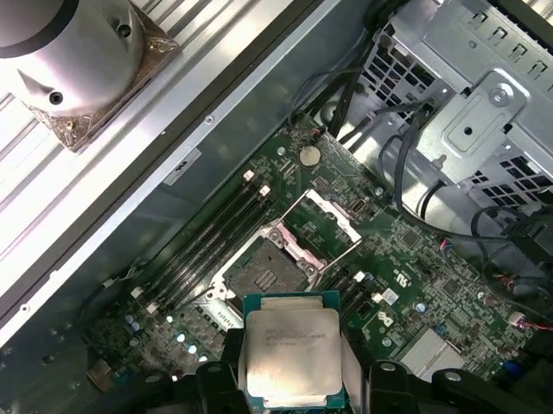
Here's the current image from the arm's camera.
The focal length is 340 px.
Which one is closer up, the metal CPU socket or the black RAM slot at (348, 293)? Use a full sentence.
Comparing the metal CPU socket and the black RAM slot at (348, 293), the smaller distance from the camera belongs to the metal CPU socket.
